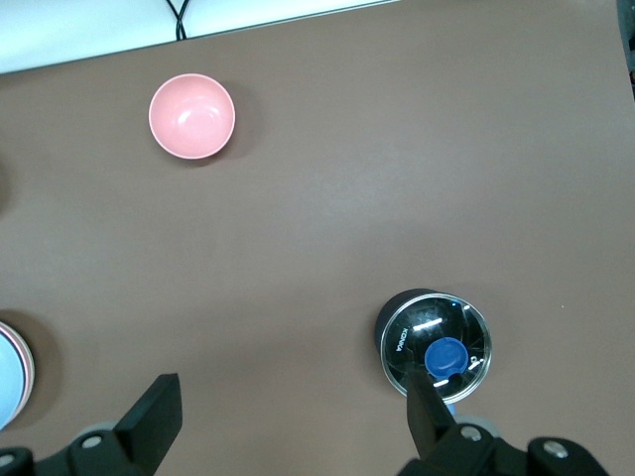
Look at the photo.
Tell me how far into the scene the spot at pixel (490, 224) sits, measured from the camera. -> approx. 26.4 in
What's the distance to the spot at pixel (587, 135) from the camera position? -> approx. 26.3 in
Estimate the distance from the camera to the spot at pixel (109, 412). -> approx. 26.0 in
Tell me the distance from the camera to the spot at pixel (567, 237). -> approx. 26.5 in
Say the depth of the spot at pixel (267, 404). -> approx. 26.2 in
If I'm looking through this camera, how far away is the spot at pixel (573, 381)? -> approx. 26.8 in
